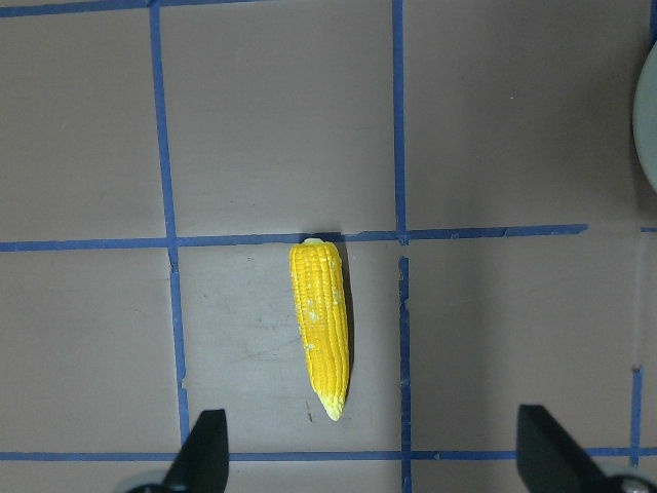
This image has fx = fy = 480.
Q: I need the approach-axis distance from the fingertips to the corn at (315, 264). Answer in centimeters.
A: about 29.2 centimetres
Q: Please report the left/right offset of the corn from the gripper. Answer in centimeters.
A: 2.9 centimetres to the left
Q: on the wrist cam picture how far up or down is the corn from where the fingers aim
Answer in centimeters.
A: 0.9 centimetres up
